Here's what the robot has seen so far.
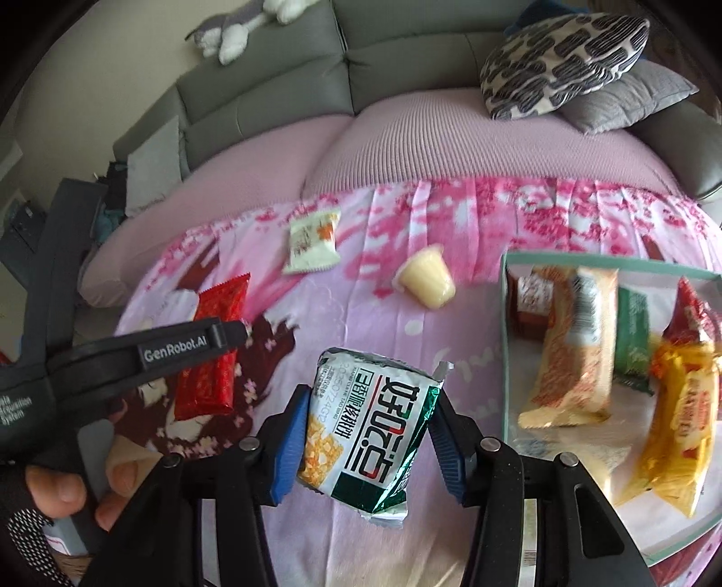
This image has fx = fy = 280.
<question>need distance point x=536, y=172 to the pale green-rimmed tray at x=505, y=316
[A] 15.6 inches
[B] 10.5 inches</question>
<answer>B</answer>
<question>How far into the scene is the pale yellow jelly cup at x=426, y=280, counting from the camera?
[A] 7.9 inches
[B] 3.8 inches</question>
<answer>A</answer>
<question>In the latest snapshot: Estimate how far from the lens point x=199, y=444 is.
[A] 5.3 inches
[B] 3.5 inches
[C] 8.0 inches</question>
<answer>C</answer>
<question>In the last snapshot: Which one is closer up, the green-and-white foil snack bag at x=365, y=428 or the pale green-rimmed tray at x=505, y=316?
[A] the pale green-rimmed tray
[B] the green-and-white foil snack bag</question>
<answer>B</answer>
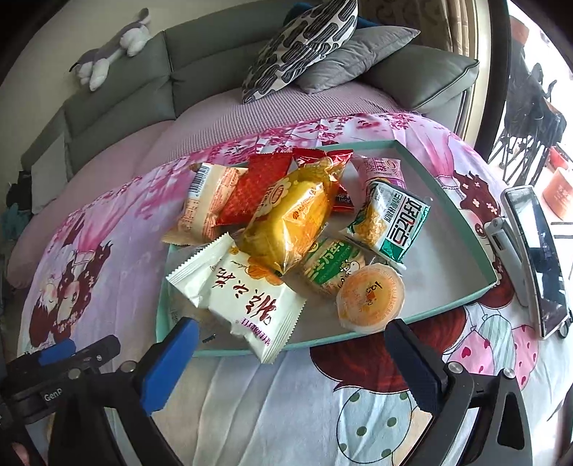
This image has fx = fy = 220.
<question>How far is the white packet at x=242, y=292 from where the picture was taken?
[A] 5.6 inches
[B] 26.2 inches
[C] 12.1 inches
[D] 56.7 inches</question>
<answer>A</answer>
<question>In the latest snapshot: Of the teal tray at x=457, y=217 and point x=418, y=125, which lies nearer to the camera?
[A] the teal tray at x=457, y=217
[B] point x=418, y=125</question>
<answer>A</answer>
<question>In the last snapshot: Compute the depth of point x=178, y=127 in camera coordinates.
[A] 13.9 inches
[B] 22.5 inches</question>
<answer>B</answer>
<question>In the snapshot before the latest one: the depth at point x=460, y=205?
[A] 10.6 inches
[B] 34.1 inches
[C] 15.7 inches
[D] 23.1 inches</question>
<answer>A</answer>
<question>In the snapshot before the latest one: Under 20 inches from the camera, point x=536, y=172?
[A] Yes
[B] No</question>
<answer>A</answer>
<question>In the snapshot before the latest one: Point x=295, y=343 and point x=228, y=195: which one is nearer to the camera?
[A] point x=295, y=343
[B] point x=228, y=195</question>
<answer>A</answer>
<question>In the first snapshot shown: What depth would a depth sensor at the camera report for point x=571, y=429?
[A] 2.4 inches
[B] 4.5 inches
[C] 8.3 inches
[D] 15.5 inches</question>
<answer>B</answer>
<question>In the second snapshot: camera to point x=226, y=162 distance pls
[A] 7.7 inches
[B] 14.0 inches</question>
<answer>B</answer>
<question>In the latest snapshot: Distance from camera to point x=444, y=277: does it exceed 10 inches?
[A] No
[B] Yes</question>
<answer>A</answer>
